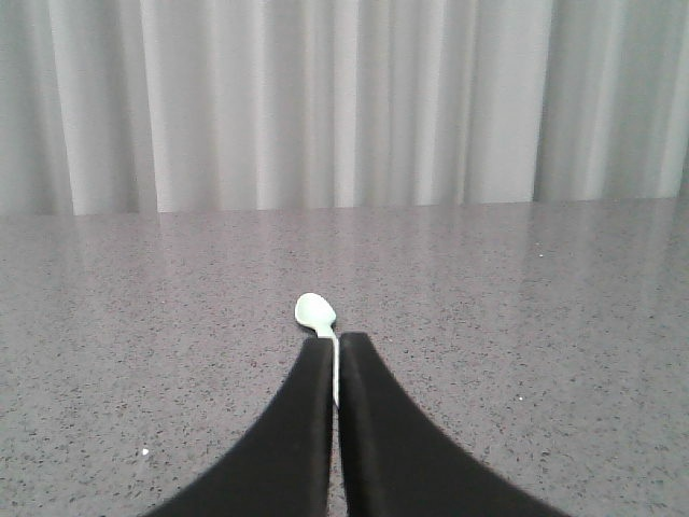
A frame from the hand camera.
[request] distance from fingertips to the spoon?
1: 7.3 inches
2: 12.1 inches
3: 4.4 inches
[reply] 2
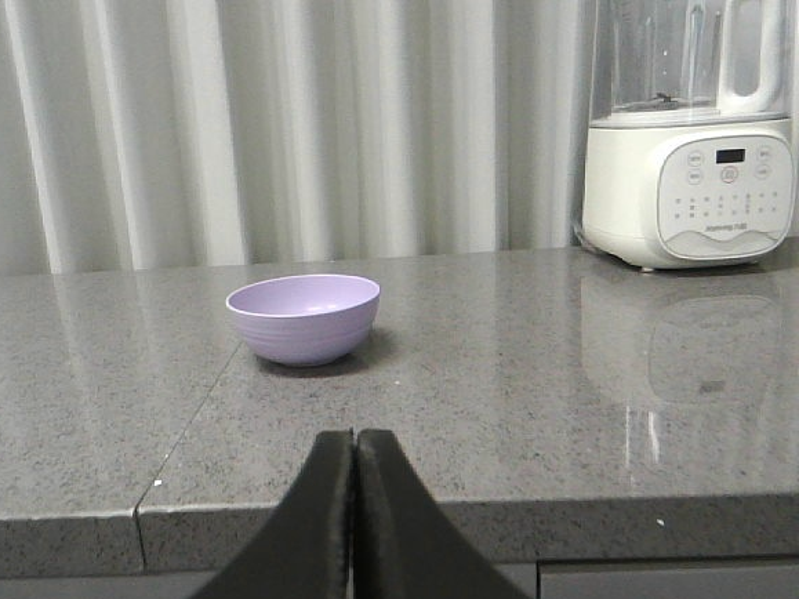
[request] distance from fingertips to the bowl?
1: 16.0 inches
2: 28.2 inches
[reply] 1
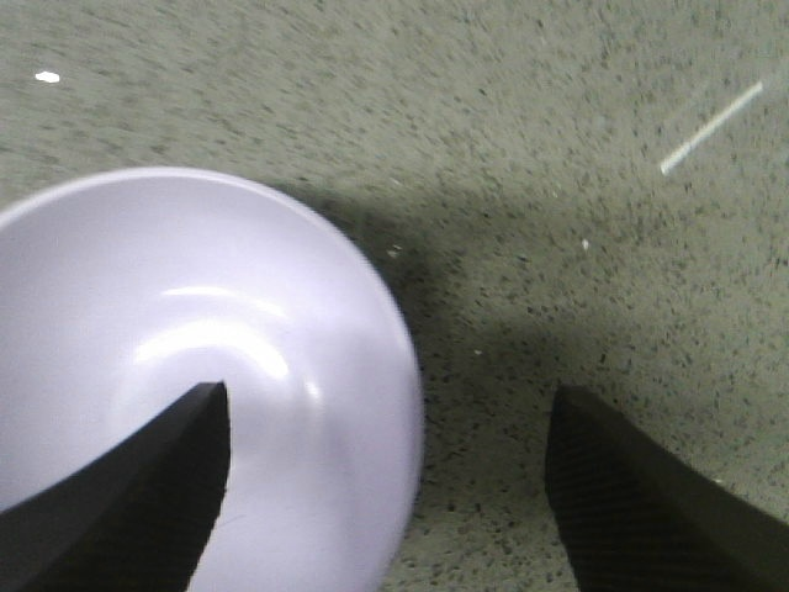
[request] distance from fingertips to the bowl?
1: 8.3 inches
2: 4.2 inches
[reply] 2
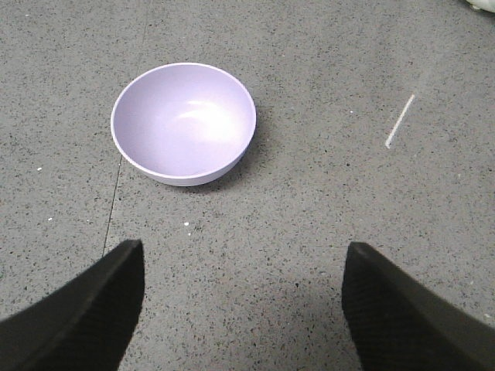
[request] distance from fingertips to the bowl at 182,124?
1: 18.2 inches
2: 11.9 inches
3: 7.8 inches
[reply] 2
